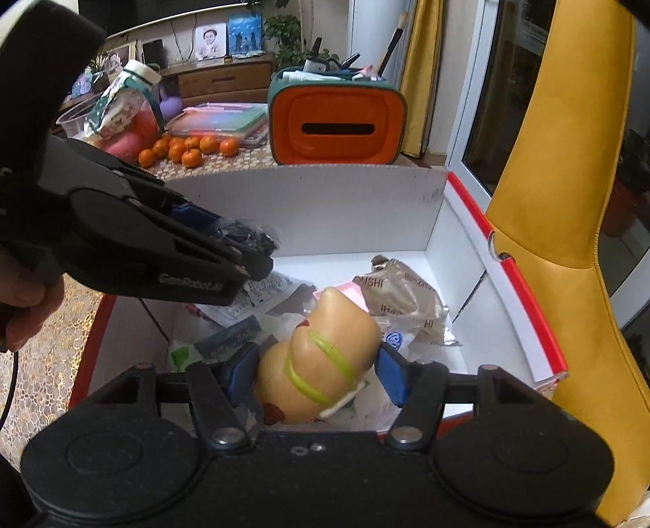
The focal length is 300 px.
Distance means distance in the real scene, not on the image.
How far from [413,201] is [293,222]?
12.2 centimetres

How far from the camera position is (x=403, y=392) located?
0.312 ft

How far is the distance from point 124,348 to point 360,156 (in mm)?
381

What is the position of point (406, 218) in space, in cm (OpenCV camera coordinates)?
(9.1, -6.1, 30.2)

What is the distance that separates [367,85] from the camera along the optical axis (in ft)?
1.087

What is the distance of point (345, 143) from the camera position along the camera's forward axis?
396 millimetres

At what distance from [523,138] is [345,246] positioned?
29.2 cm

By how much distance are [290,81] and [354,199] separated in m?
0.213

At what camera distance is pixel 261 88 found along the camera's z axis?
1.356 m

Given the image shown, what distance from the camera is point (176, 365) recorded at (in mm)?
178

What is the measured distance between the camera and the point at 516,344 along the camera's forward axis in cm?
17.4

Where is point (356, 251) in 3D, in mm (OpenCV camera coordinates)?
(41, -28, 331)

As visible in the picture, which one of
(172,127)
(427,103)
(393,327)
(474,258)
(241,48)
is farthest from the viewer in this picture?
(241,48)

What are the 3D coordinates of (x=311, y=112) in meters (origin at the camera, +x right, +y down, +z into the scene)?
(-0.010, -0.216, 0.357)

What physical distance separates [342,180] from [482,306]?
0.537ft

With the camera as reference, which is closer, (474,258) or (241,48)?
(474,258)

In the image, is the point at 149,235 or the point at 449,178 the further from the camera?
the point at 449,178

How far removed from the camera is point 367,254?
334mm

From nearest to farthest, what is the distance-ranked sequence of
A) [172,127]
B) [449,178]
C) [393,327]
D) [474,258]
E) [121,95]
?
[393,327] → [474,258] → [449,178] → [121,95] → [172,127]

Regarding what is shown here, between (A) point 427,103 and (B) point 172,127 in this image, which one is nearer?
(B) point 172,127

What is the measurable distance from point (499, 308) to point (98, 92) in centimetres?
213.7

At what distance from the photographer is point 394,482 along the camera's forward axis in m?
0.043

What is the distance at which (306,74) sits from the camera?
0.347 m
